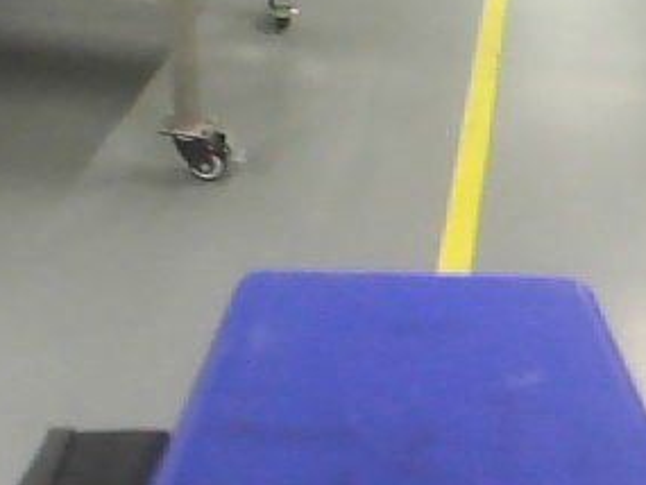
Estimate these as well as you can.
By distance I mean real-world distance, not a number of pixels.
Let me check the distance from the point at (370,447) to the point at (3,198). -> 6.4 ft
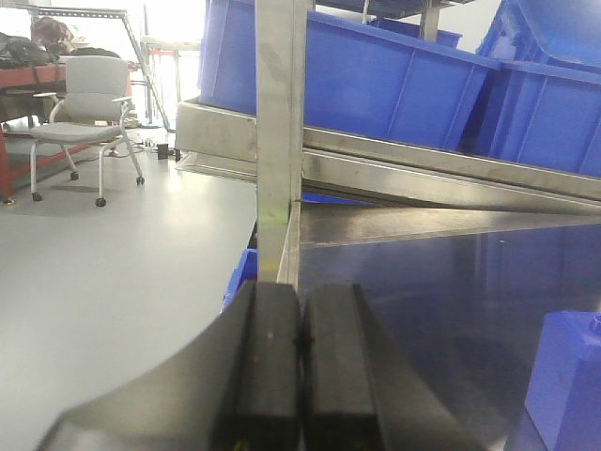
Let me check the distance from the point at (329,26) to the point at (183,114). -> 0.8 ft
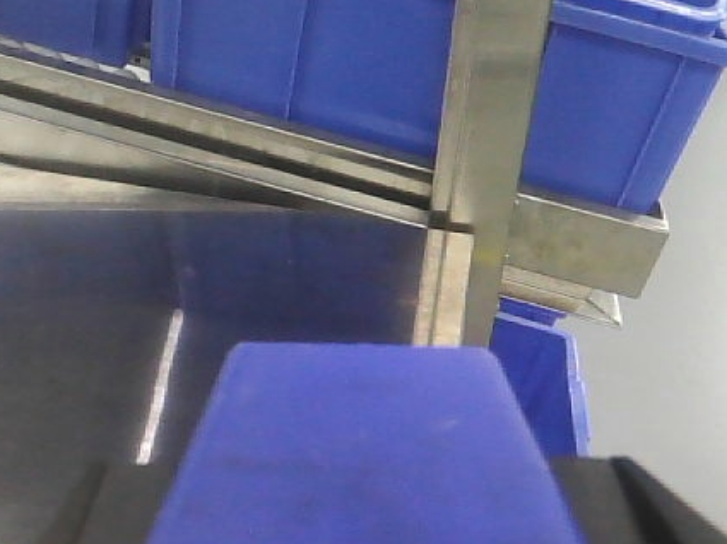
Let me check the distance from the point at (346,466) to the point at (149,394). -> 1.3 ft
